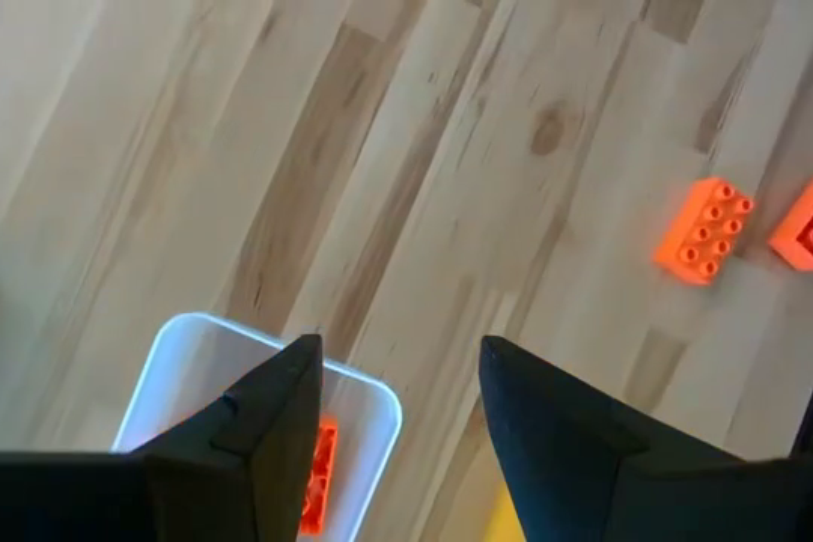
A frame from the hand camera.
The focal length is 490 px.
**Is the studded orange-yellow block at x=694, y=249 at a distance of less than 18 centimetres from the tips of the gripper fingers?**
nope

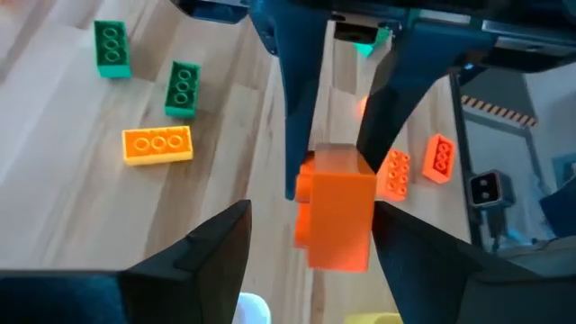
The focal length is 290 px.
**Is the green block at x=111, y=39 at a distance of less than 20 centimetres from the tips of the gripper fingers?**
nope

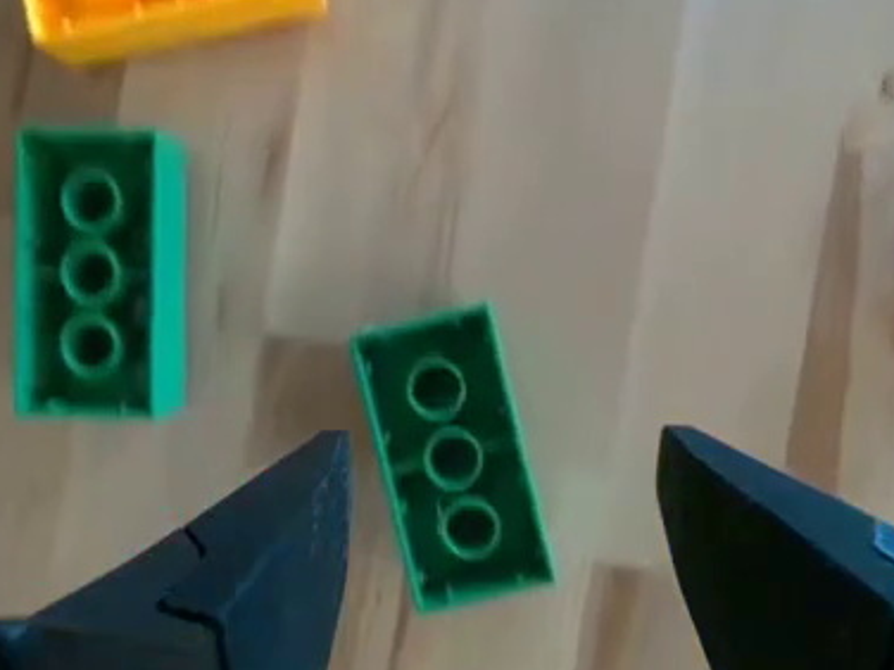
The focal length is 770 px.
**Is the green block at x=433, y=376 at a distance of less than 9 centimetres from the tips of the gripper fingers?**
yep

